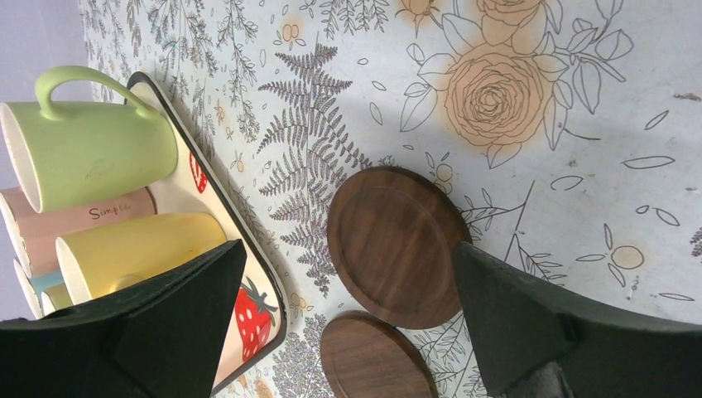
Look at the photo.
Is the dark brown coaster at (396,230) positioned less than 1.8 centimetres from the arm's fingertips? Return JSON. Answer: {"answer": false}
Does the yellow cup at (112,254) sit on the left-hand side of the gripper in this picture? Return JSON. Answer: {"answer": true}
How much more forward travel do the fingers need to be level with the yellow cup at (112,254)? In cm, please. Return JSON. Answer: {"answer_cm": 4.3}
